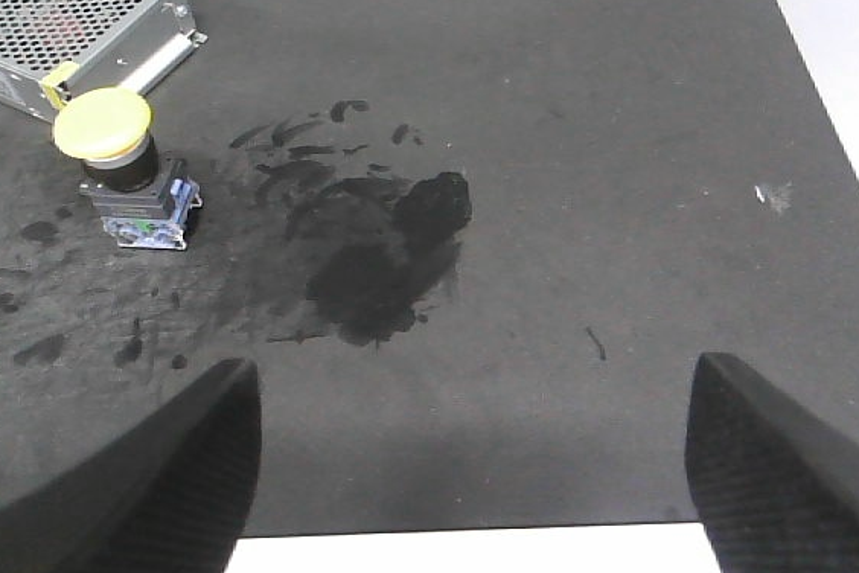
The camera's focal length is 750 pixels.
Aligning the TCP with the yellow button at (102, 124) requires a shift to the left.
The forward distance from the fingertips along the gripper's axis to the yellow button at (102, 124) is 21 cm.
